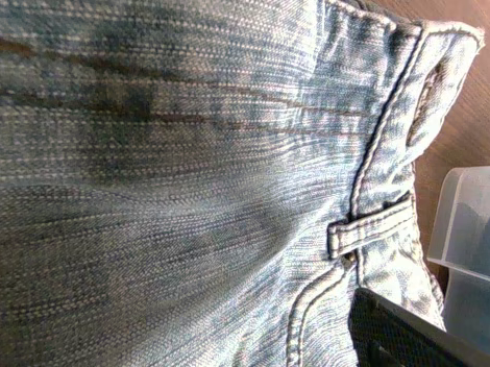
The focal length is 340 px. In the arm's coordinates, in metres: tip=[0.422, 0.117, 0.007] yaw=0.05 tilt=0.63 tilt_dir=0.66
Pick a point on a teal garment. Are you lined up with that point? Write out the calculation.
Teal garment: pixel (152, 220)
Where the gripper would land, going straight down: (154, 277)
Offset right in the picture ≈ -0.011 m
Offset up in the picture ≈ 0.026 m
Picture right, in the arm's axes = (cos(yaw), sin(yaw)) = (cos(0.05), sin(0.05)) = (0.999, 0.050)
Picture up, in the arm's axes = (-sin(yaw), cos(yaw)) = (-0.050, 0.999)
Move = offset right × picture right + offset up × picture up = -0.011 × (0.999, 0.050) + 0.026 × (-0.050, 0.999) = (-0.012, 0.025) m
New position = tip + move = (0.422, 0.117) + (-0.012, 0.025) = (0.410, 0.142) m
Length of the move = √((-0.012)² + 0.025²) = 0.028 m
Lined up (within 0.02 m)? 0.028 ≥ 0.02, so no
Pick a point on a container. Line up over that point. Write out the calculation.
Container: pixel (480, 241)
Where the gripper would land, going straight down: (154, 277)
Offset right in the picture ≈ 0.215 m
Offset up in the picture ≈ -0.011 m, after correcting for the viewing angle (in raw pixels, the point is above the landing spot)
Picture right, in the arm's axes = (cos(yaw), sin(yaw)) = (cos(0.05), sin(0.05)) = (0.999, 0.050)
Picture up, in the arm's axes = (-sin(yaw), cos(yaw)) = (-0.050, 0.999)
Move = offset right × picture right + offset up × picture up = 0.215 × (0.999, 0.050) + (-0.011) × (-0.050, 0.999) = (0.215, 0.000) m
New position = tip + move = (0.422, 0.117) + (0.215, 0.000) = (0.637, 0.117) m
Length of the move = √(0.215² + 0.000²) = 0.215 m
Lined up before the move (within 0.02 m)? 0.215 ≥ 0.02, so no
